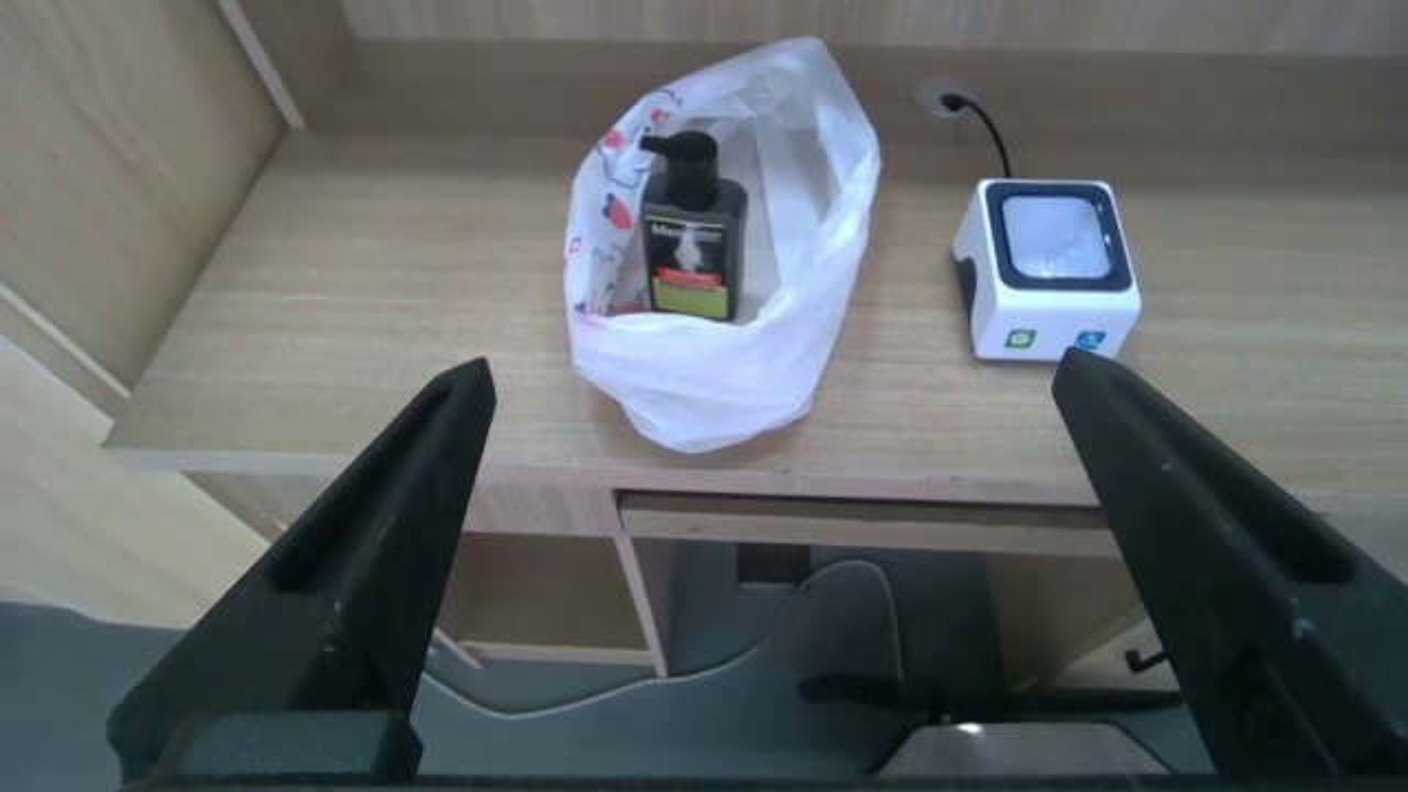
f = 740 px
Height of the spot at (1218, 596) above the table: 12.2 inches
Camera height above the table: 15.6 inches
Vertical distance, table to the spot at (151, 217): 1.5 inches
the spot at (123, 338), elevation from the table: 0.0 inches
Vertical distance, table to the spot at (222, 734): 12.8 inches
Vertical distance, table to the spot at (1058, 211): 2.5 inches
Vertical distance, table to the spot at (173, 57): 3.8 inches
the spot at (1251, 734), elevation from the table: 12.0 inches
